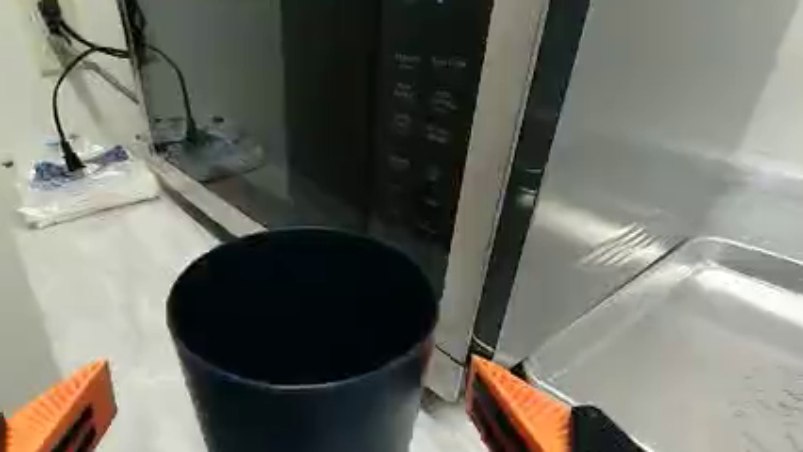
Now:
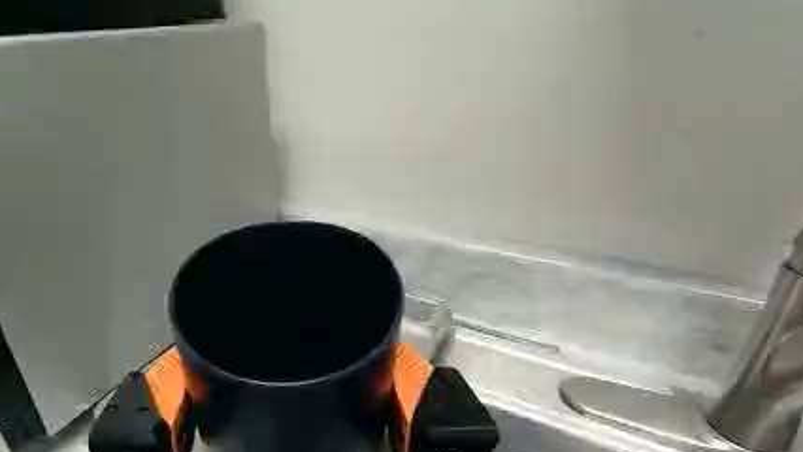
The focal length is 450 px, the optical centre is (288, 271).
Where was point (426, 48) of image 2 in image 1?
out of view
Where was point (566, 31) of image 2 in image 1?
out of view
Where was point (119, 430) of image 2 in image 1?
moved
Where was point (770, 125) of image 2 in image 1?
out of view
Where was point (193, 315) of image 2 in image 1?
moved
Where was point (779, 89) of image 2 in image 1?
out of view
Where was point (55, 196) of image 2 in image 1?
[647, 47]
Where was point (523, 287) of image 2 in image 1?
out of view
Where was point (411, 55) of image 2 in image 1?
out of view
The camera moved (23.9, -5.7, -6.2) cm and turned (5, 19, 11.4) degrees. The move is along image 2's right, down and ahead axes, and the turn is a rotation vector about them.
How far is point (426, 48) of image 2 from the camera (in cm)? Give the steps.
In image 1: out of view, so can't triangulate
Depth ≈ 45.7 cm
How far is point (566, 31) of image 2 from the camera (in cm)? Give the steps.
In image 1: out of view, so can't triangulate
Depth ≈ 39.2 cm
